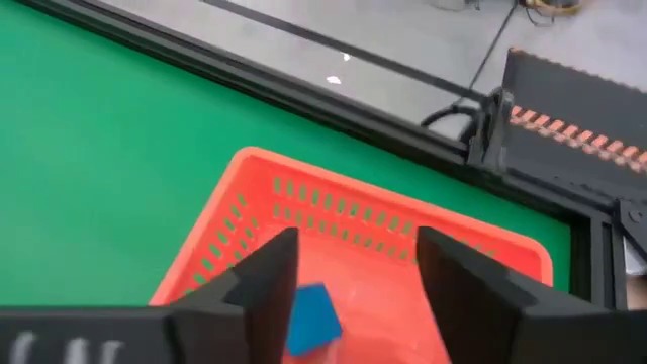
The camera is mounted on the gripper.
Input: Taking 8 cm as the threshold, is pixel (628,225) beyond it from the camera?
Output: Yes
Input: Is pixel (172,81) located more distant from the camera compared to pixel (339,51)?
Output: No
Input: Work out how far the red bin at (253,218) is from the camera's viewpoint.
Output: Approximately 18.0 cm
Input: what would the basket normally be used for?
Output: holding or sorting small items
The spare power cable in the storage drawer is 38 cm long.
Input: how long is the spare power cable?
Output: 38 cm
Input: Of pixel (22,19) and the blue block at (311,315), which has the smaller depth?
Output: The blue block at (311,315)
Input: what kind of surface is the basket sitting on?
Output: It's on a flat green surface with a black frame along the edge.
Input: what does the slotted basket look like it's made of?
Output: It looks like it's made of plastic.
